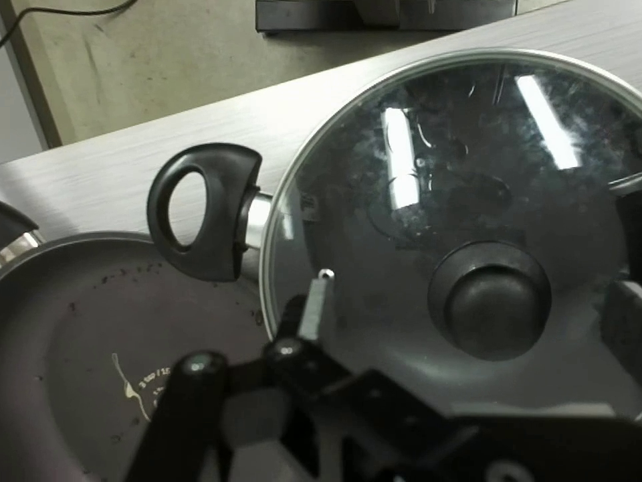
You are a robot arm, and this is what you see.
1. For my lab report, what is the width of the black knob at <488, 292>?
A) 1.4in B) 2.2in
B) 2.2in
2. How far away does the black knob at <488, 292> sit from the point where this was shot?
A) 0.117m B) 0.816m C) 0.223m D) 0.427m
C) 0.223m
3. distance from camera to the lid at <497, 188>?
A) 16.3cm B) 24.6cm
B) 24.6cm
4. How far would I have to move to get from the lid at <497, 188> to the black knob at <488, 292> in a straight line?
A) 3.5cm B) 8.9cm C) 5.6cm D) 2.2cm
C) 5.6cm
